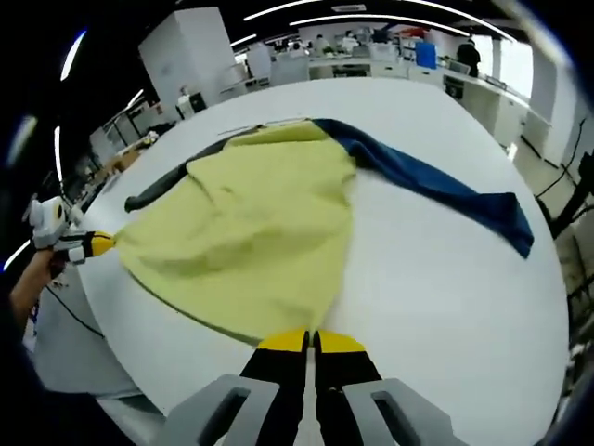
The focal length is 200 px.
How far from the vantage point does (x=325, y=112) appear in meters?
0.39

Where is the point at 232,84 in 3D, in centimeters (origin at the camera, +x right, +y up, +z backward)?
(-97.4, 202.3, -183.2)

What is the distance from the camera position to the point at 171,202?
0.29 meters

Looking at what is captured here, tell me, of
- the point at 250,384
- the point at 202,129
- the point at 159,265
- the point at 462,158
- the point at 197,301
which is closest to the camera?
the point at 250,384

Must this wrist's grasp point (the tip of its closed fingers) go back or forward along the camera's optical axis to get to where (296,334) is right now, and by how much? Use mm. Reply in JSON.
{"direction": "back", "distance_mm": 31}

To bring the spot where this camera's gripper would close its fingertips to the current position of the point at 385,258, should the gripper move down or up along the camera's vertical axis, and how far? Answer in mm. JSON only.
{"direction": "up", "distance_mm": 38}

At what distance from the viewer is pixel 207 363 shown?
0.440 feet

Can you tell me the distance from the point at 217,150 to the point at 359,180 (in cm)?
32.9

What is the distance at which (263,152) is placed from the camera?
31.5 centimetres

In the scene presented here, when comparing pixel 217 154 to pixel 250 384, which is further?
pixel 217 154

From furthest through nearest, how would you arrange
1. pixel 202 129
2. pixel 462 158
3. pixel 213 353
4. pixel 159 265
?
pixel 202 129, pixel 462 158, pixel 159 265, pixel 213 353

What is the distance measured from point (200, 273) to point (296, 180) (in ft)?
0.51

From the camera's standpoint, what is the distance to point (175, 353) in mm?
142

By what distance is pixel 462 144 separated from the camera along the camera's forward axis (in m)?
0.25

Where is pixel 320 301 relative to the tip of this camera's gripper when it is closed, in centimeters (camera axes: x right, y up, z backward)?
(-0.1, 0.9, -1.3)

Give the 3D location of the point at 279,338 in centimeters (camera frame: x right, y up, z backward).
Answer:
(-1.4, -5.2, -9.3)

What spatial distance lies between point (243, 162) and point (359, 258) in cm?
25.9

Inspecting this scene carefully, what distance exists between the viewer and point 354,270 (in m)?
0.16

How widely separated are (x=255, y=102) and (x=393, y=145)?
65.5 centimetres

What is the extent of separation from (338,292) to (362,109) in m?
0.43

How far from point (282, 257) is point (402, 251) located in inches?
4.24

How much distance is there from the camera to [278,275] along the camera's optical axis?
0.535ft

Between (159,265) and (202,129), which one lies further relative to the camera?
(202,129)

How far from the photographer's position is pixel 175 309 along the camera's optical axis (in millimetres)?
169

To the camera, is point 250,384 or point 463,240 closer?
point 250,384

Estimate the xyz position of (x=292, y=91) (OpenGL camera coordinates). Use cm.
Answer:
(-5.9, 60.1, -63.4)

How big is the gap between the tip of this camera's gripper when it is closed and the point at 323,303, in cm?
1.6
